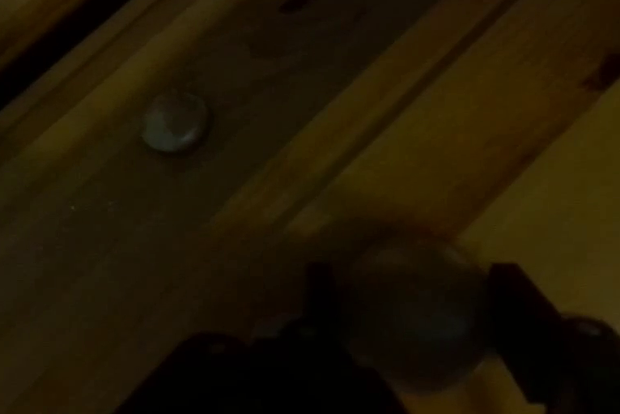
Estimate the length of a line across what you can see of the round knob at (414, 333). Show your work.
Actual size ~ 4.6 cm
Edge pixels: (408, 238), (418, 393)
Size in the image = sqrt((418 - 408)**2 + (393 - 238)**2) = 155 px
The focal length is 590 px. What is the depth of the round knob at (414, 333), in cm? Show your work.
Depth = focal length * actual size / size in the image = 590 * 4.6 / 155 = 17.5 cm
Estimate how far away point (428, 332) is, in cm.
16.8
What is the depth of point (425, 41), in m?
0.220
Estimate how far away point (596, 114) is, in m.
0.205
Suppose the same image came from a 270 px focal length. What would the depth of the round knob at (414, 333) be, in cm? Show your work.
Depth = focal length * actual size / size in the image = 270 * 4.6 / 155 = 8.0 cm
